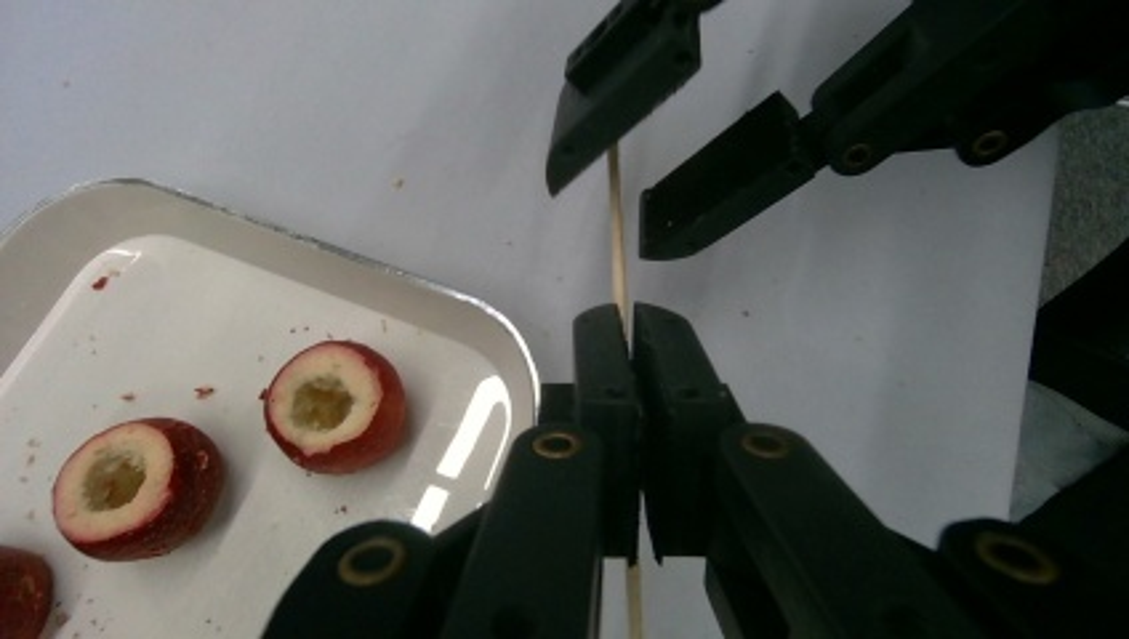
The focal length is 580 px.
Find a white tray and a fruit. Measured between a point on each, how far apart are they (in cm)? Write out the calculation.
White tray: pixel (225, 294), depth ≈ 16.0 cm
Fruit: pixel (139, 485), depth ≈ 12.8 cm
Difference in the image plane ≈ 4.4 cm
Depth difference = 16.0 − 12.8 = 3.2 cm
Distance = √(difference in the image plane² + depth difference²) = √(4.4² + 3.2²) = 5.4 cm
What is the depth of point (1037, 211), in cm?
16.7
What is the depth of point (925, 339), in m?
0.155
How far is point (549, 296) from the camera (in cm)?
16.2
